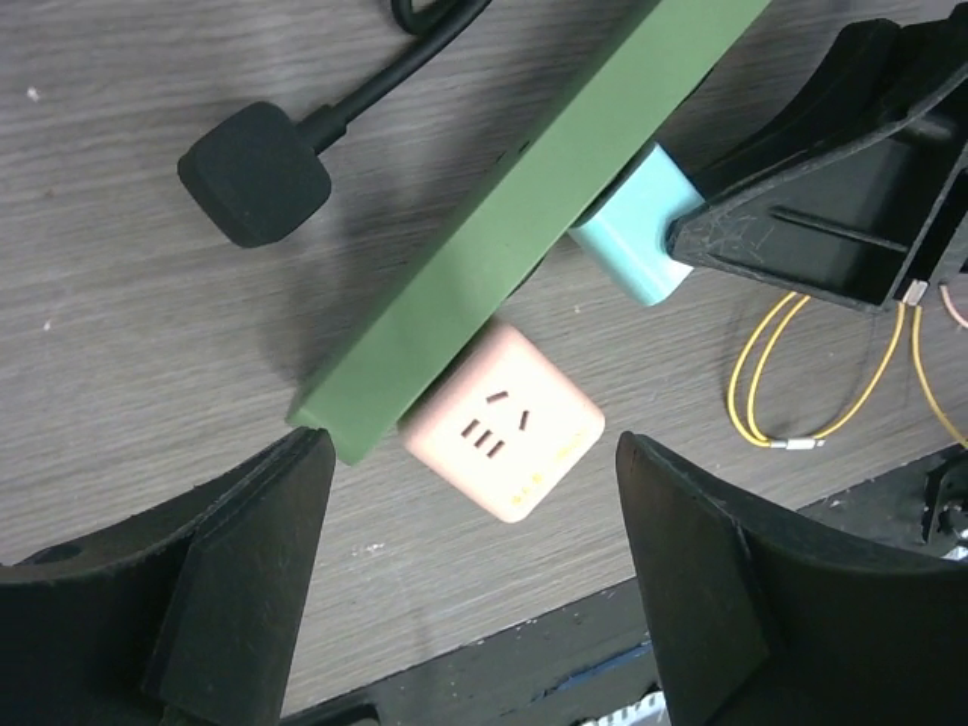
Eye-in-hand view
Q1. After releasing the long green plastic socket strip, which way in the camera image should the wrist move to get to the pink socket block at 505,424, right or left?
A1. left

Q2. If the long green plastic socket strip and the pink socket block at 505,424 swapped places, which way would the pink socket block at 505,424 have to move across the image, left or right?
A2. right

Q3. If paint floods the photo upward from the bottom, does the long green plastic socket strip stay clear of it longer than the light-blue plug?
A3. yes

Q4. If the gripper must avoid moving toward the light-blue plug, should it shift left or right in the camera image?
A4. left

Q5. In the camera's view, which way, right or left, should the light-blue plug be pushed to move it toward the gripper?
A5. left

